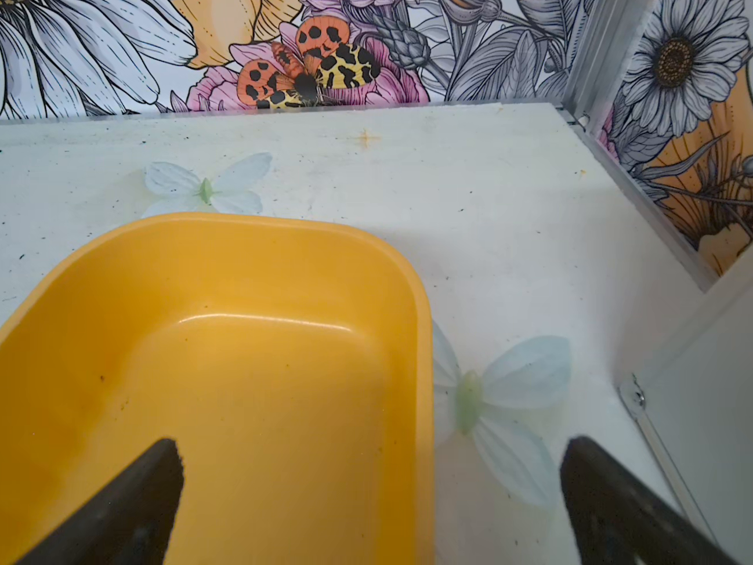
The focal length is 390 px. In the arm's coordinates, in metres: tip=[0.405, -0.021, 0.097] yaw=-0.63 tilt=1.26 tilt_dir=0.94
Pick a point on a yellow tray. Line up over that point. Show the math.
Yellow tray: at (248, 224)
Going straight down, the gripper lands at: (370, 539)
Error right in the image ~ -0.059 m
Error up in the image ~ 0.108 m
Image right, in the arm's axes = (cos(yaw), sin(yaw)) = (cos(-0.63), sin(-0.63)) = (0.808, -0.589)
Image up, in the arm's axes = (-sin(yaw), cos(yaw)) = (0.589, 0.808)
Move = error right * image right + error up * image up = -0.059 * (0.808, -0.589) + 0.108 * (0.589, 0.808) = (0.016, 0.122) m
New position = tip + move = (0.405, -0.021) + (0.016, 0.122) = (0.421, 0.101) m
Distance to move = sqrt(0.016**2 + 0.122**2) = 0.123 m
Lined up already (within 0.02 m)? 0.123 >= 0.02, so no
